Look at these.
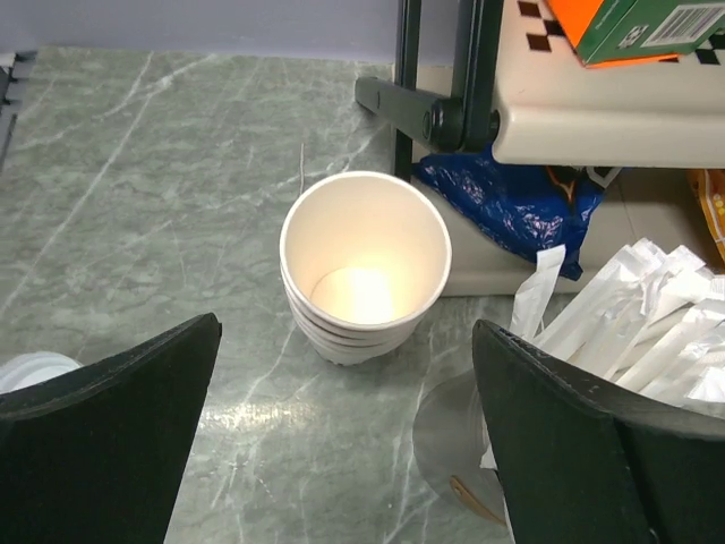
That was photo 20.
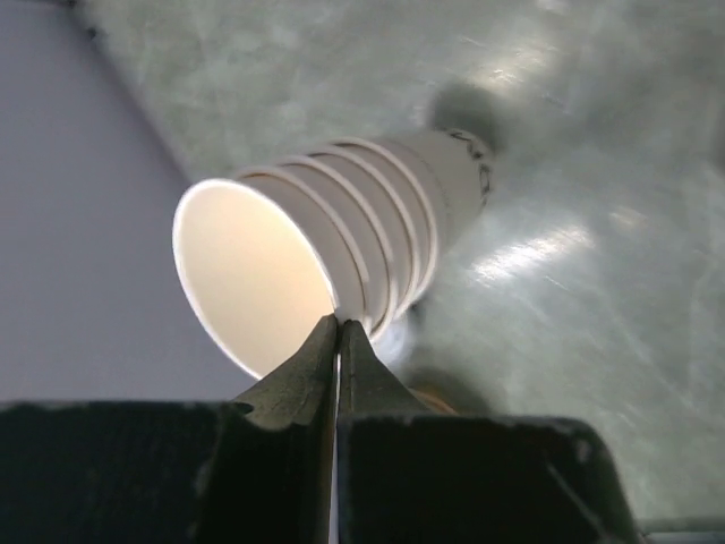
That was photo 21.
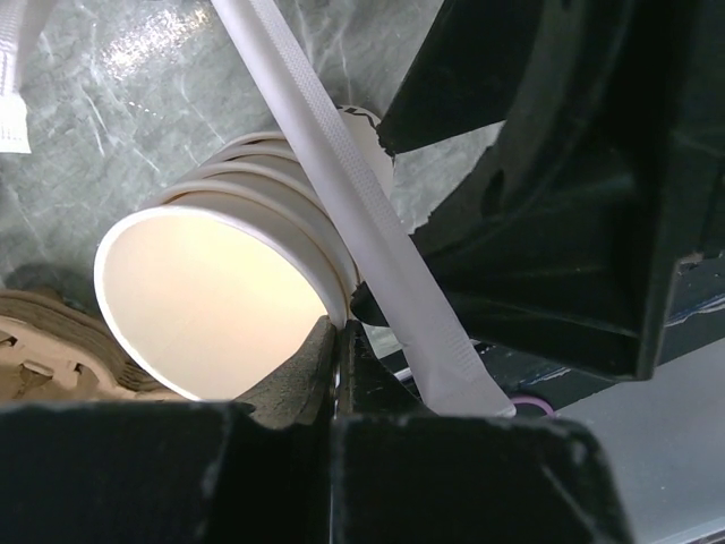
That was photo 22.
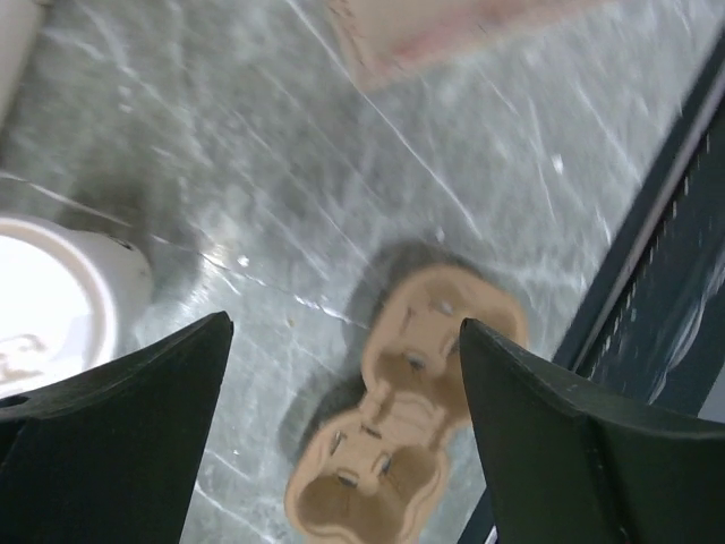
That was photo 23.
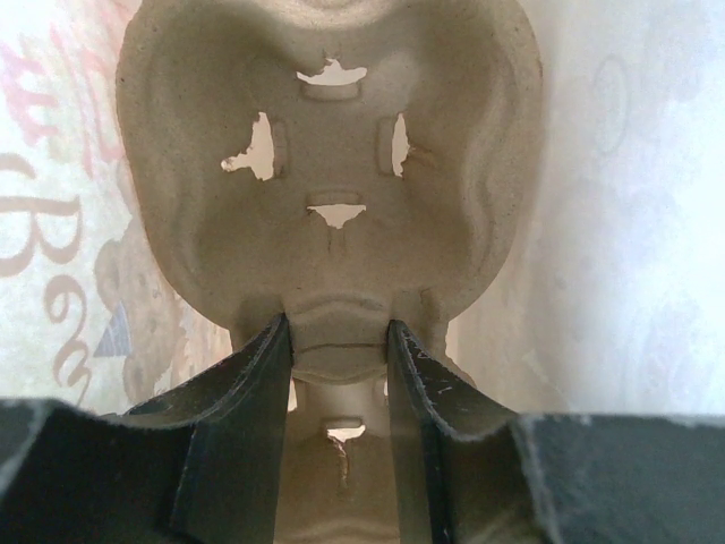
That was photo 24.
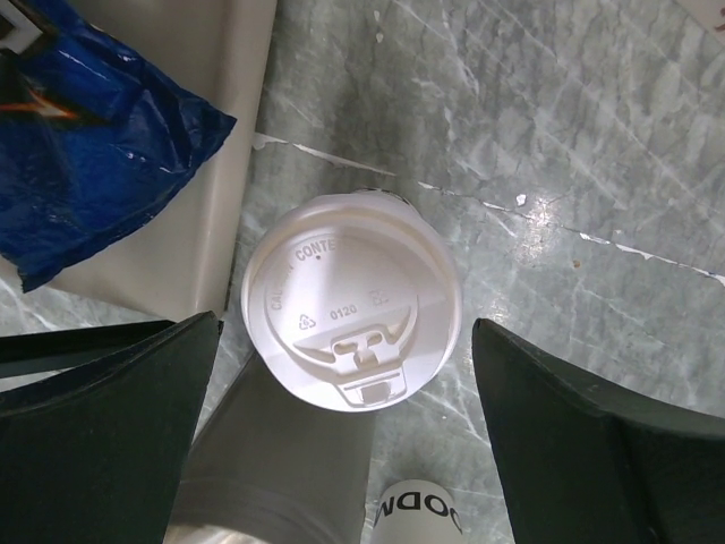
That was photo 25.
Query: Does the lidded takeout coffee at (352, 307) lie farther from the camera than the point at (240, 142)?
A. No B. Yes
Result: A
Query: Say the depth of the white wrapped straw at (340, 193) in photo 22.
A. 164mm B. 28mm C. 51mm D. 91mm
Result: D
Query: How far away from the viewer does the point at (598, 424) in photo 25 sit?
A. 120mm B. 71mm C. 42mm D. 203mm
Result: B
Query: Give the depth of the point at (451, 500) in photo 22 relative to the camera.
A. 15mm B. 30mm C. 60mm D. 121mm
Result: B
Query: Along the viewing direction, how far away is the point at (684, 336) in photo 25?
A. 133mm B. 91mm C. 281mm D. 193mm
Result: C
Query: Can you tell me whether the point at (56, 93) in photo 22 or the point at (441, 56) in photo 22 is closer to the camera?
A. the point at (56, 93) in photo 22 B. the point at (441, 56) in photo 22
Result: B
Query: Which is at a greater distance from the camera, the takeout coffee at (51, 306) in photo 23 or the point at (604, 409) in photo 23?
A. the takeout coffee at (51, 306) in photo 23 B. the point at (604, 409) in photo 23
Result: A
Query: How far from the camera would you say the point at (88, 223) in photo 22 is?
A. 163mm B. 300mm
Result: B
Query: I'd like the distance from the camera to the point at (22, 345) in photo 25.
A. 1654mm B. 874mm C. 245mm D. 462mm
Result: C
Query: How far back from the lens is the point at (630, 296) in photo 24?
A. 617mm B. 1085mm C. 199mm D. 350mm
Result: C
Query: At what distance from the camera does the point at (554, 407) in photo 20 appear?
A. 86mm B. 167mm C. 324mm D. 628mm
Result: A
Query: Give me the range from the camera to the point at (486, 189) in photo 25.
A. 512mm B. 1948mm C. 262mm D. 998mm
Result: C
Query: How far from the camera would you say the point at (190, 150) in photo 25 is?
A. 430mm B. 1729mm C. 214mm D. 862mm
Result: C
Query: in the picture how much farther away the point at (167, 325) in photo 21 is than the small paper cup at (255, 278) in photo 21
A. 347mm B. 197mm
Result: B
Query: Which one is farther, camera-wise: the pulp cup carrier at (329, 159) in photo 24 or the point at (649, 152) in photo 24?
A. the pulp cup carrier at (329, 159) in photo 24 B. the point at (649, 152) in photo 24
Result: B
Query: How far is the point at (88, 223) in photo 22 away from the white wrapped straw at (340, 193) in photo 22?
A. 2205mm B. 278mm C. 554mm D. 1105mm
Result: B
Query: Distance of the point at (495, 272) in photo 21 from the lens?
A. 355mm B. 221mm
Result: A
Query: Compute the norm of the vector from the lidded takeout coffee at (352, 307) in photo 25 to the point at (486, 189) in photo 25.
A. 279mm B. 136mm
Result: B
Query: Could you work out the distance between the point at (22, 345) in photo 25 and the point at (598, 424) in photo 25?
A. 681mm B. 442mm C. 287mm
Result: C
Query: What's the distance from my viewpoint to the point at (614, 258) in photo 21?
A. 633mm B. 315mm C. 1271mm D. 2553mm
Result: B
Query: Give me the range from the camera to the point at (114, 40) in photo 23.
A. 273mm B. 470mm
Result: A
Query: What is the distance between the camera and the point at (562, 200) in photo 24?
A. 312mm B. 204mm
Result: B
